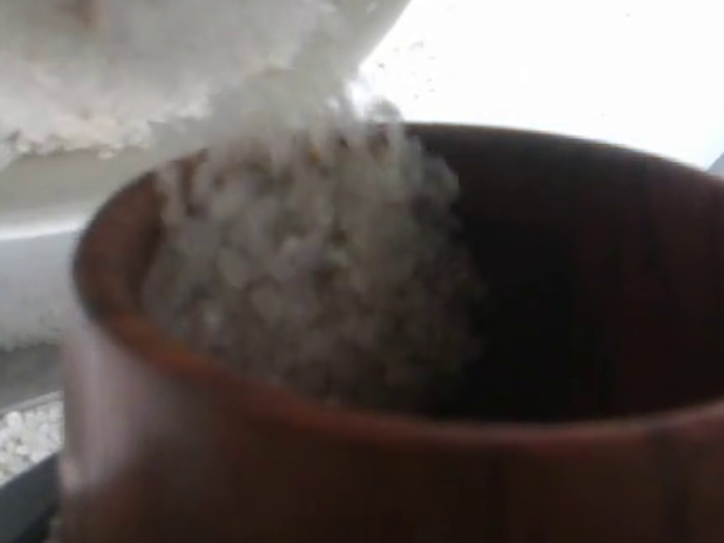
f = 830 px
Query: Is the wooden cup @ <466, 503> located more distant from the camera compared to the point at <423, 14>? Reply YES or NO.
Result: NO
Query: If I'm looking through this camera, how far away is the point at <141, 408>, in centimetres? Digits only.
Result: 6.5
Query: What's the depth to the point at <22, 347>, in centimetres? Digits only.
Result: 22.4
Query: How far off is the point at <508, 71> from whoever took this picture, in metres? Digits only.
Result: 0.288
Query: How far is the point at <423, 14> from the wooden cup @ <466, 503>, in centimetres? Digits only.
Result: 20.5
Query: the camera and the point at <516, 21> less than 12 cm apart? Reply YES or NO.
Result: NO
